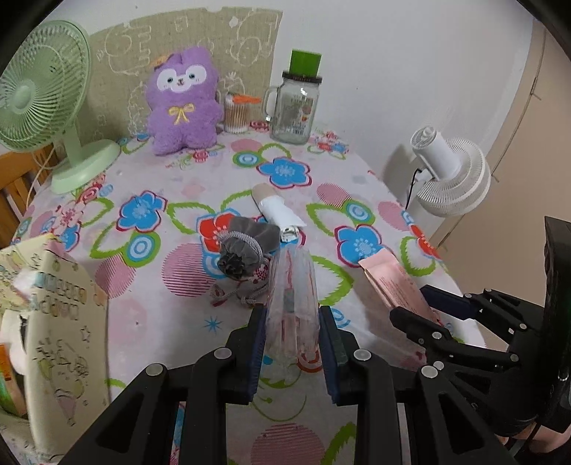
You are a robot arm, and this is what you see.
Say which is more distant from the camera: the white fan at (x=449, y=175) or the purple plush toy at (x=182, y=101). the white fan
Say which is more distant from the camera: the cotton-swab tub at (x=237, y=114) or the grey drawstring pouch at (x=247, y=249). the cotton-swab tub
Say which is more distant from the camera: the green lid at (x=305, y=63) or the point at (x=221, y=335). the green lid at (x=305, y=63)
